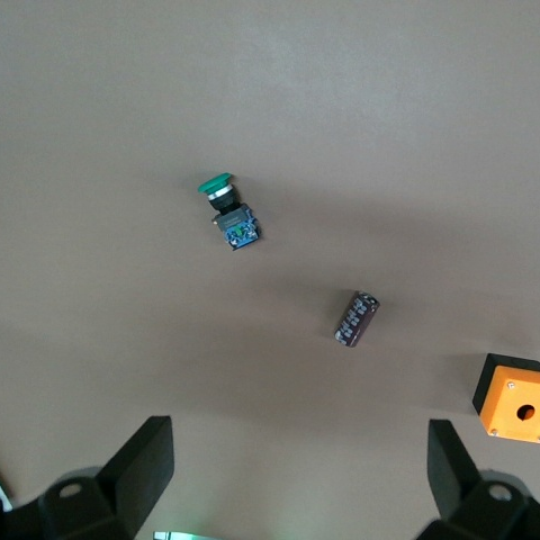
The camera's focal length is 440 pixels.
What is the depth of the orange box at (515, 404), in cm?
54.5
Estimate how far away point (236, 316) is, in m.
0.53
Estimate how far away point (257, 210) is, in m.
0.49
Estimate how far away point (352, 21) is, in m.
0.43
